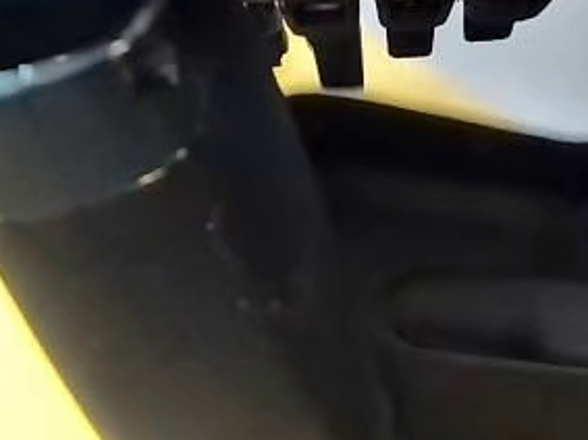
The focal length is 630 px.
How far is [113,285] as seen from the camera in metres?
0.064

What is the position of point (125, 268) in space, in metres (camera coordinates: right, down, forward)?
(-0.016, 0.005, 0.063)

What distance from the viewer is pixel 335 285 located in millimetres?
76

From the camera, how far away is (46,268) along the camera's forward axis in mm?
63

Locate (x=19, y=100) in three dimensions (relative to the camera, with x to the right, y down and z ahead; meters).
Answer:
(-0.023, -0.010, 0.055)

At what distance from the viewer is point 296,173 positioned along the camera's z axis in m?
0.070

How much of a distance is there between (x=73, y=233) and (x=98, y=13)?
20mm

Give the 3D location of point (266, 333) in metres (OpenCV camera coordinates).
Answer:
(-0.003, 0.012, 0.069)

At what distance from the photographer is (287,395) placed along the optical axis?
0.242 ft

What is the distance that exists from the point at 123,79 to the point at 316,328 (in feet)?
0.114

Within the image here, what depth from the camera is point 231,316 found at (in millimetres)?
67

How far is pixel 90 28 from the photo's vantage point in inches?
2.20

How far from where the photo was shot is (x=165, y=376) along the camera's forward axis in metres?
0.070

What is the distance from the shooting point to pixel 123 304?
0.213 feet
